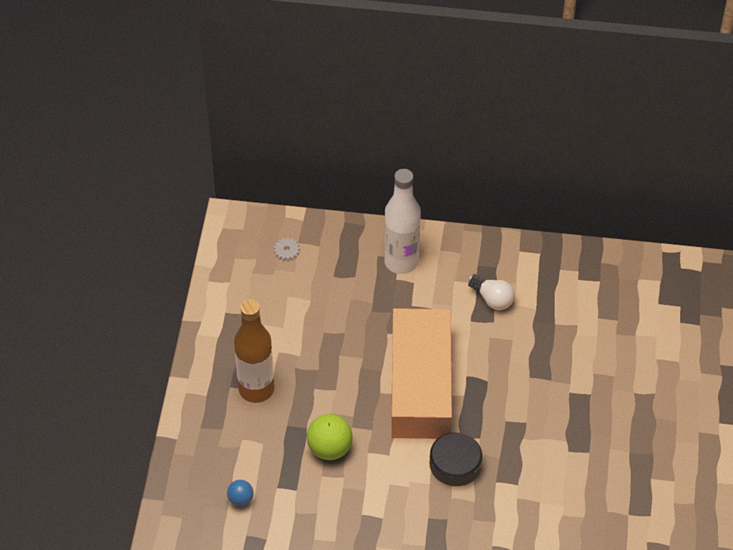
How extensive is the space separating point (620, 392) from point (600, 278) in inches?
9.22

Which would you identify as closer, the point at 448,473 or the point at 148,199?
the point at 448,473

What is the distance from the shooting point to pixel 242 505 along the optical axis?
3048 millimetres

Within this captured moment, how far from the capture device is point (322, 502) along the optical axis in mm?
3070

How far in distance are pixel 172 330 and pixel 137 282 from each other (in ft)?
0.498

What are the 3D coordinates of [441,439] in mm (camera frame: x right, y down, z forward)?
(121, 265, 3099)

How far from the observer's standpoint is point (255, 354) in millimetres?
3070

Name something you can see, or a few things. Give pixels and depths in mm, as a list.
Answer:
- box (421, 373): 3137 mm
- bottle (253, 355): 3071 mm

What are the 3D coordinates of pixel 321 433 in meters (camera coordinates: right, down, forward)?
(-0.073, 0.253, 3.070)

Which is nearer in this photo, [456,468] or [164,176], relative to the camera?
[456,468]

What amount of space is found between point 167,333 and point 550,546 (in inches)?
51.80

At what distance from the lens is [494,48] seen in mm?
3168

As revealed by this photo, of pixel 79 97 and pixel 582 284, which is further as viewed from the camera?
pixel 79 97

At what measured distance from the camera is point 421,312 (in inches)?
126.36

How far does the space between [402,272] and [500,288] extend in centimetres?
18.3

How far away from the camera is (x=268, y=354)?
10.142ft

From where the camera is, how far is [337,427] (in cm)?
307.5

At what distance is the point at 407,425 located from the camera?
3.108m
